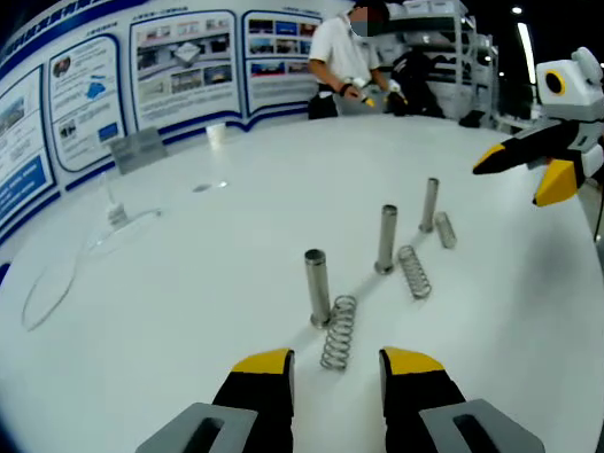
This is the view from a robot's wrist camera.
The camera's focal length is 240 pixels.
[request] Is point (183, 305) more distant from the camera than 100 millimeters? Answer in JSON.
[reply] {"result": true}
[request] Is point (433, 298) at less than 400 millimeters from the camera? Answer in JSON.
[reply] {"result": true}
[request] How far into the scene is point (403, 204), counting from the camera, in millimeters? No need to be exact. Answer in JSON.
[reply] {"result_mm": 293}
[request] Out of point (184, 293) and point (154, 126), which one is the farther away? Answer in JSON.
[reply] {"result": "point (154, 126)"}
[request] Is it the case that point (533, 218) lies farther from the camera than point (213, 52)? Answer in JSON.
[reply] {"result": false}
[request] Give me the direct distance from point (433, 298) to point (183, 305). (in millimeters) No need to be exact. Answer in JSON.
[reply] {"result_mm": 203}
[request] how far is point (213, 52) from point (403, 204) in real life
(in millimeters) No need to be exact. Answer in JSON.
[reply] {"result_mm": 2198}
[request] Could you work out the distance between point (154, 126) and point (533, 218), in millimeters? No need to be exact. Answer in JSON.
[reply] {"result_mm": 2113}
